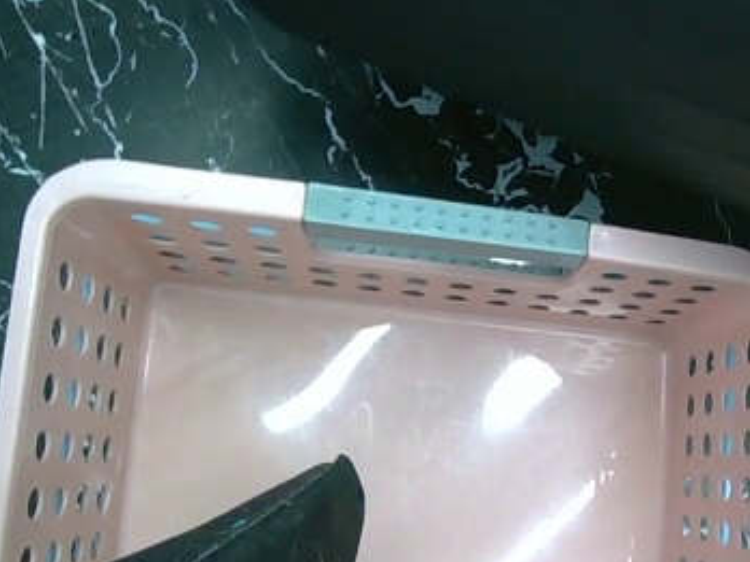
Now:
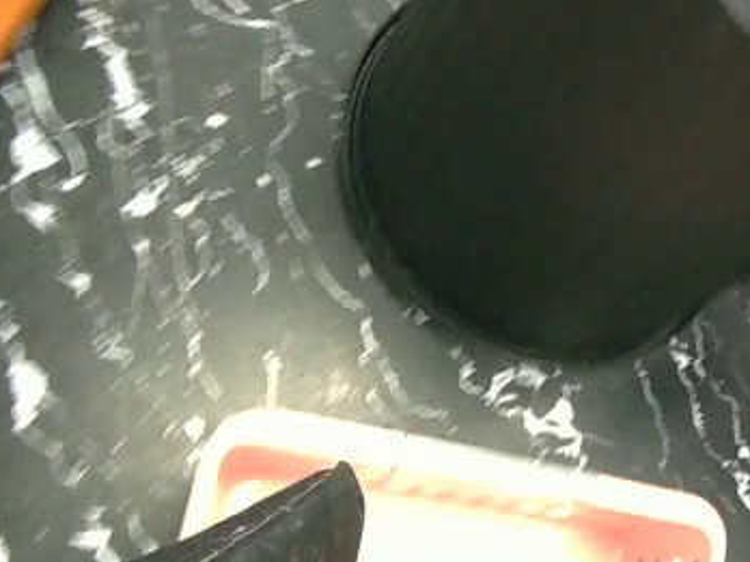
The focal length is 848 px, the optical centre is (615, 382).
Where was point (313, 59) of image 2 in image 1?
out of view
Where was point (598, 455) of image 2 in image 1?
hidden
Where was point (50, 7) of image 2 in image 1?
out of view
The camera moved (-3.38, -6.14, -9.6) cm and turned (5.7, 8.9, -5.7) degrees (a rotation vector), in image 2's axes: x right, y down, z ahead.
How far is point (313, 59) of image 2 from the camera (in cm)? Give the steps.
Same point in image 1: out of view, so can't triangulate
Depth by eye ≈ 44.1 cm
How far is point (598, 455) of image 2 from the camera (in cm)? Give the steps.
Same point in image 1: hidden, so can't triangulate
Depth by eye ≈ 47.6 cm
